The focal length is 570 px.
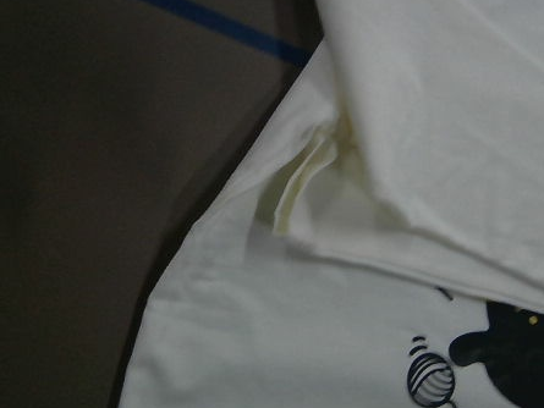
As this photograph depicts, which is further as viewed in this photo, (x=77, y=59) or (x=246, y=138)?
(x=246, y=138)

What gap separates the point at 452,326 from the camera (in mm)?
327

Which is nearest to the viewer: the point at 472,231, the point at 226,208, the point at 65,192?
the point at 65,192

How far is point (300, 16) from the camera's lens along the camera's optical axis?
29.8 cm

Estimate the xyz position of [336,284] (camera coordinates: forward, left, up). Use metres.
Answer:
(0.303, -0.034, -0.042)

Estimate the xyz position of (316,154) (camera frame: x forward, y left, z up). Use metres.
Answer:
(0.295, -0.023, 0.026)

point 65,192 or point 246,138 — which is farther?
point 246,138

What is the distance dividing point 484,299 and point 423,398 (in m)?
0.068

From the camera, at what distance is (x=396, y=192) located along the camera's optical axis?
0.309 metres

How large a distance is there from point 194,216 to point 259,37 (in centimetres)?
9.8

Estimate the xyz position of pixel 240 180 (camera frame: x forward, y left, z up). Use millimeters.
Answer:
(284, 16, 12)

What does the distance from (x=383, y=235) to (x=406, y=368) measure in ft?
0.245

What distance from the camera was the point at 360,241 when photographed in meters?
0.308

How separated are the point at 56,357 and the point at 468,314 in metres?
0.221

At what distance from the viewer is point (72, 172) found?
0.260m

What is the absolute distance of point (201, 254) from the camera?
0.280 m

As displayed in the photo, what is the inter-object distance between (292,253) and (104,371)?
0.104 meters

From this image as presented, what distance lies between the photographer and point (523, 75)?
1.131 feet

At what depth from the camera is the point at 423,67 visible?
32.0 centimetres

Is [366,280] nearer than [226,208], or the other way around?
[226,208]

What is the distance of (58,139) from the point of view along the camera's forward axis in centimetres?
25.8

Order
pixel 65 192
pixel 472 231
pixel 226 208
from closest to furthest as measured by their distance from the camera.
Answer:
pixel 65 192, pixel 226 208, pixel 472 231

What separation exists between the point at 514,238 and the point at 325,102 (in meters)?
0.146
